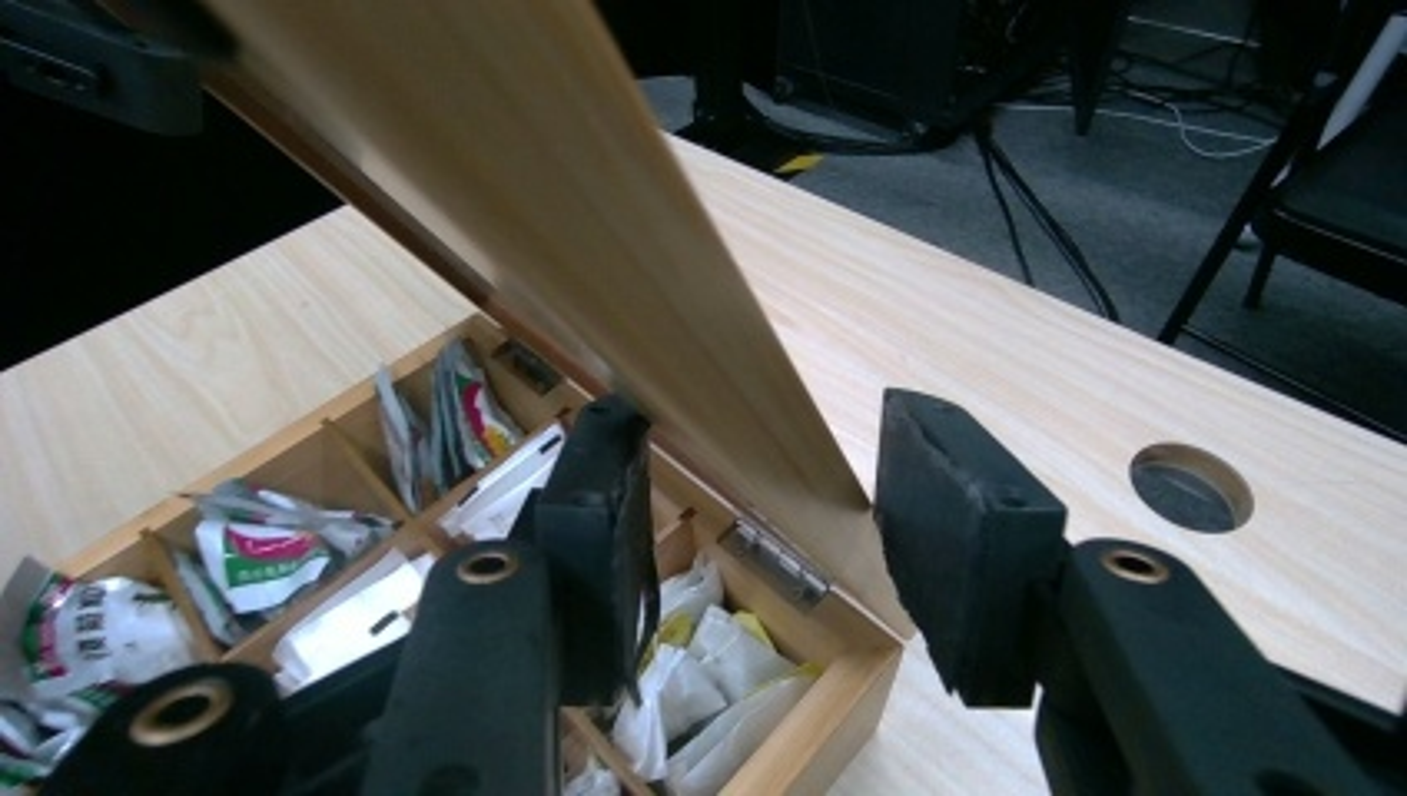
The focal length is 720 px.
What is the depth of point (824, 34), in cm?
164.4
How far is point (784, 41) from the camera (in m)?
1.714
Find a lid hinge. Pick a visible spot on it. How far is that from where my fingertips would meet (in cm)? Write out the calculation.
Where the fingertips would meet: at (759, 439), depth ~ 11.2 cm
Lid hinge: at (748, 538), depth ~ 23.9 cm
Ahead = object depth - fingertip depth = 23.9 - 11.2 = 12.7 cm
Right of the fingertips ~ 0.6 cm
Down from the fingertips ~ 4.0 cm
Straight-line distance = sqrt(ahead**2 + right**2 + down**2) = sqrt(12.7**2 + 0.6**2 + 4.0**2) = 13.3 cm
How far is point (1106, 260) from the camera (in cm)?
140.0
